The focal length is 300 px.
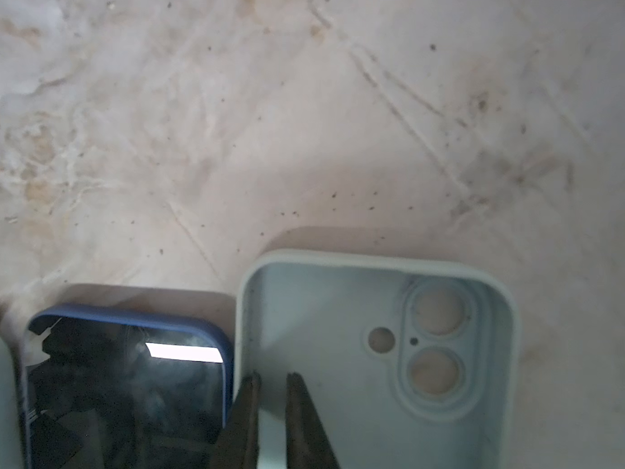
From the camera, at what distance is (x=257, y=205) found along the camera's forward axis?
0.094m

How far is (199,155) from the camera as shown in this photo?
9.2 cm

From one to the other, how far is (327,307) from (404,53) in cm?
7.3

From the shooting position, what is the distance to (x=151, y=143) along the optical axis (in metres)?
0.091

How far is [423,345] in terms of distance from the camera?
0.099 m

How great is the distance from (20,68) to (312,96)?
0.099m

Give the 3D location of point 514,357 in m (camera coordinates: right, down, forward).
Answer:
(0.055, 0.032, 0.095)

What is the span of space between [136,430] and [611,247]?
154 millimetres

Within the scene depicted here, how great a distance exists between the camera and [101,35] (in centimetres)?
8.7

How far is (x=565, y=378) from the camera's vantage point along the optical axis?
0.327ft

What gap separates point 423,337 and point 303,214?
50 millimetres

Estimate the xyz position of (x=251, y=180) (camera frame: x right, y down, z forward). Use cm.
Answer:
(-2.0, -1.6, 9.3)

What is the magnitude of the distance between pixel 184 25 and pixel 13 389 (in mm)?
135

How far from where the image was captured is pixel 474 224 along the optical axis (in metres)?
0.094

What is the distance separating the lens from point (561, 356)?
99 millimetres

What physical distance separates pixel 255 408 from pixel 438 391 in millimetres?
57

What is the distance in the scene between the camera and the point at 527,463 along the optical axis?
0.103 metres

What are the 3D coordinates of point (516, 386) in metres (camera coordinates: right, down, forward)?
(0.058, 0.041, 0.100)
